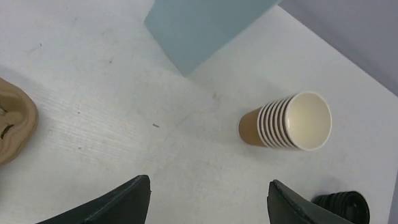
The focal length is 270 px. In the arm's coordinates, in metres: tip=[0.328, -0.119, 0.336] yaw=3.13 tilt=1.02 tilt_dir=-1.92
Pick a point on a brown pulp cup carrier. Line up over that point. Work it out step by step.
Brown pulp cup carrier: at (13, 120)
Where the gripper would land: (119, 169)
Offset right in the image ≈ -0.139 m
Offset up in the image ≈ 0.063 m
Image right, in the arm's axes = (cos(yaw), sin(yaw)) = (cos(3.13), sin(3.13)) = (-1.000, 0.012)
Image up, in the arm's axes = (-sin(yaw), cos(yaw)) = (-0.012, -1.000)
Move = offset right × image right + offset up × image up = -0.139 × (-1.000, 0.012) + 0.063 × (-0.012, -1.000) = (0.138, -0.065) m
Goal = tip + move = (0.328, -0.119) + (0.138, -0.065) = (0.466, -0.184) m
Distance to move = √(0.138² + (-0.065)²) = 0.153 m
Already lined up (within 0.02 m)? 0.153 ≥ 0.02, so no
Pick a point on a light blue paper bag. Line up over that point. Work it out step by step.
Light blue paper bag: at (205, 18)
Where the gripper would land: (119, 169)
Offset right in the image ≈ 0.070 m
Offset up in the image ≈ 0.188 m
Image right, in the arm's axes = (cos(yaw), sin(yaw)) = (cos(3.13), sin(3.13)) = (-1.000, 0.012)
Image up, in the arm's axes = (-sin(yaw), cos(yaw)) = (-0.012, -1.000)
Move = offset right × image right + offset up × image up = 0.070 × (-1.000, 0.012) + 0.188 × (-0.012, -1.000) = (-0.072, -0.187) m
Goal = tip + move = (0.328, -0.119) + (-0.072, -0.187) = (0.256, -0.306) m
Distance to move = √((-0.072)² + (-0.187)²) = 0.200 m
Already lined up (within 0.02 m)? 0.200 ≥ 0.02, so no
